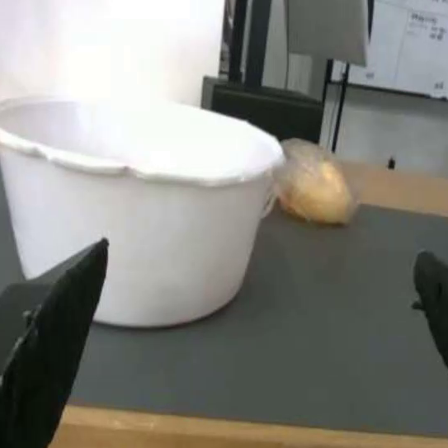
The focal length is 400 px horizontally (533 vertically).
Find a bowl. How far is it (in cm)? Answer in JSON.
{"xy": [139, 206], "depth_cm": 23.9}
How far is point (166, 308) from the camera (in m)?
0.280
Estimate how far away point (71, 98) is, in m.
0.398
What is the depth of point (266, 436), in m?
0.235
